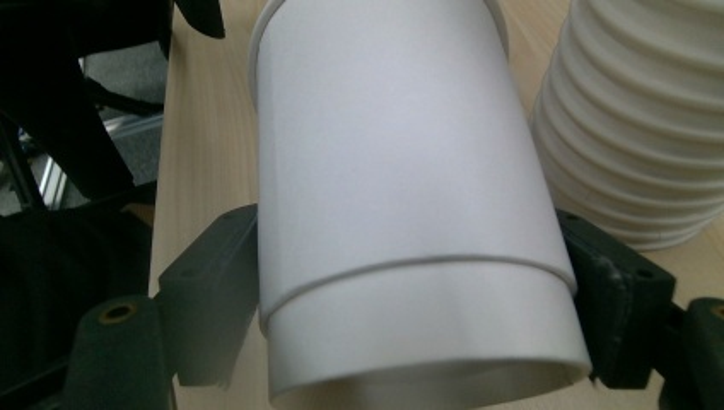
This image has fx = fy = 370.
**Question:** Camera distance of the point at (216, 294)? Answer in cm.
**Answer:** 6.0 cm

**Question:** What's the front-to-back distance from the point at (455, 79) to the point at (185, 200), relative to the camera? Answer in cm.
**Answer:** 15.0 cm

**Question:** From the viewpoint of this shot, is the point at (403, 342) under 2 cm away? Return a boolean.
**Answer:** false

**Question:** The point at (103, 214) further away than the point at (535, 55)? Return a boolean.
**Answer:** true

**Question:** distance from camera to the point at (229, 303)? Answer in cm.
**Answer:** 6.6 cm

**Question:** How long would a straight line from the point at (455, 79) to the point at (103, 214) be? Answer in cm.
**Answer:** 36.2 cm

